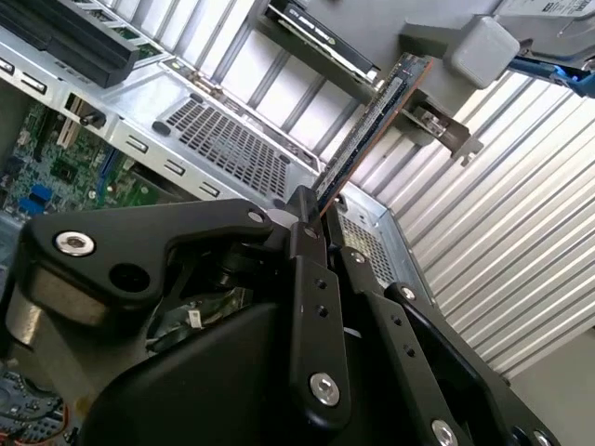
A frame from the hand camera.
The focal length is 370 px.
1. between pixel column 240, row 53 and the ram at column 372, row 122 which is further from camera
Answer in JSON.
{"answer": "pixel column 240, row 53"}
2. I wonder if pixel column 574, row 37 is further away from the camera than pixel column 429, row 282. Answer in JSON.
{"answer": false}
3. between pixel column 25, row 211 and pixel column 152, row 49 which is further from camera
Answer in JSON.
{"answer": "pixel column 25, row 211"}
4. In terms of distance from the camera, by what margin does pixel column 485, row 169 exceed pixel column 163, row 61 in millimeters? Answer in JSON.
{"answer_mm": 97}
